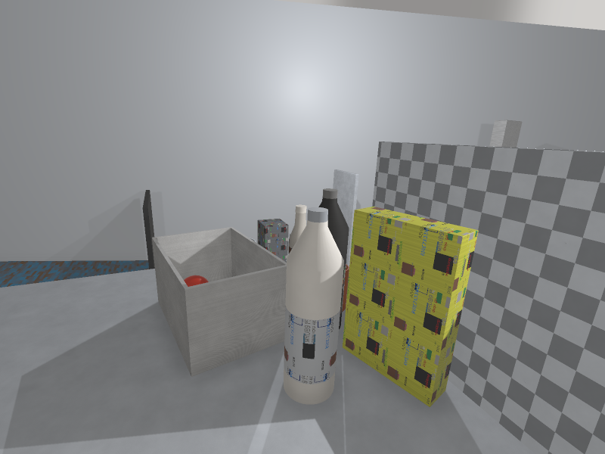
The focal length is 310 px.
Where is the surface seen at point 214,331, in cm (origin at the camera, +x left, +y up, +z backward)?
(15.6, -18.5, -54.6)

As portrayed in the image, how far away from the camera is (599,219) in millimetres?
610

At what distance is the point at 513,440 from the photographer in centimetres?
45.1

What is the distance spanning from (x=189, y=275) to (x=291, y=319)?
1.415 feet

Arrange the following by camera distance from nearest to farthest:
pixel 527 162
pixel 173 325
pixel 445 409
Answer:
pixel 445 409 → pixel 173 325 → pixel 527 162

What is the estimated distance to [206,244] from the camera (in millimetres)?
807

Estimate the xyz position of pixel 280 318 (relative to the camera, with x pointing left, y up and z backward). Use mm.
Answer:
(45, -186, -625)

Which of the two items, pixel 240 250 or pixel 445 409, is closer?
pixel 445 409

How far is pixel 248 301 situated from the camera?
0.571 metres

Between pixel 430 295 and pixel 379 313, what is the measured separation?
0.111 meters

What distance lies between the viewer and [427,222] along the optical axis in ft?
1.590

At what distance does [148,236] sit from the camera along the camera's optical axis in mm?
2368

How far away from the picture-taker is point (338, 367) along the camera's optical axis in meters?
0.580

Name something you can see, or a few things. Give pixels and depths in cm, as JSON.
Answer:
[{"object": "bottle", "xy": [312, 312], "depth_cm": 45.0}, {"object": "box", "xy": [407, 296], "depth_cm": 50.0}]

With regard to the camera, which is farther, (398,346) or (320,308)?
(398,346)

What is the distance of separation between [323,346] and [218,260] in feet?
1.504

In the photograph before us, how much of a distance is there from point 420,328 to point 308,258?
0.220 metres

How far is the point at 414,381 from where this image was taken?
0.515 meters
